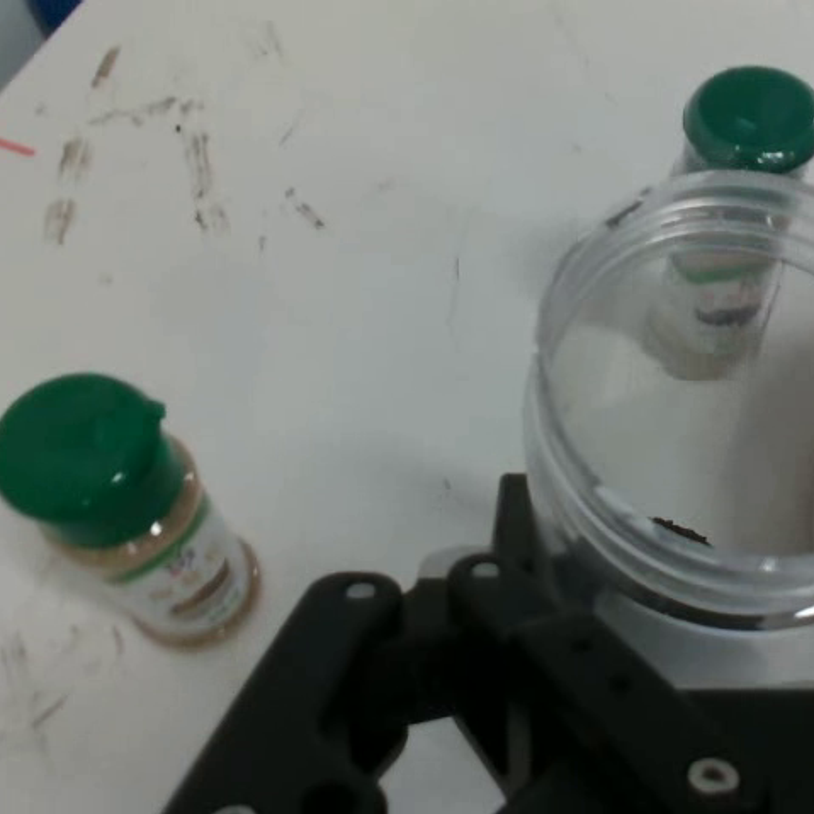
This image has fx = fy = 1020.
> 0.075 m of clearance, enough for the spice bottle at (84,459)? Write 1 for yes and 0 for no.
1
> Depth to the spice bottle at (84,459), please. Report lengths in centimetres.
22.3 cm
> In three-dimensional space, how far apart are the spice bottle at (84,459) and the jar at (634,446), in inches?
6.8 in
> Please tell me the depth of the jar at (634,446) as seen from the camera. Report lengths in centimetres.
33.8 cm
